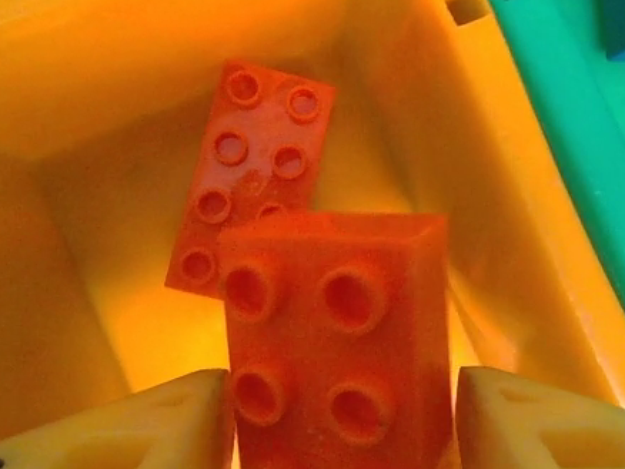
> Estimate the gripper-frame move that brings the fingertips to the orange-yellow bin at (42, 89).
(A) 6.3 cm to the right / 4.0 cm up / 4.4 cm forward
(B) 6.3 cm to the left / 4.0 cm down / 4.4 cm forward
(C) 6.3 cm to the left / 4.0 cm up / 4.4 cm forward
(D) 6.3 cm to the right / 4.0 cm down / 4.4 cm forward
(C) 6.3 cm to the left / 4.0 cm up / 4.4 cm forward
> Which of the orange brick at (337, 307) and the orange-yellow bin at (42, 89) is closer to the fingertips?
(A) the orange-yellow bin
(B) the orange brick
(B) the orange brick
